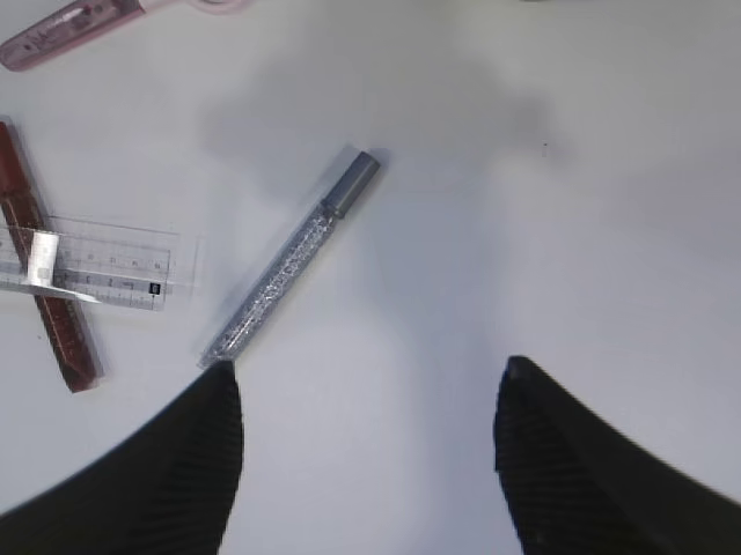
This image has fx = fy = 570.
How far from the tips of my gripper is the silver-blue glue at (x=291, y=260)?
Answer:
15.4 cm
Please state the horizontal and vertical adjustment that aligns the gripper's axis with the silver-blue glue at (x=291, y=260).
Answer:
left by 3.3 cm, down by 4.0 cm
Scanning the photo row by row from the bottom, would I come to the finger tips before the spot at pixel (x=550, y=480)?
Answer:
no
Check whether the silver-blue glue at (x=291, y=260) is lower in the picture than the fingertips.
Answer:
no
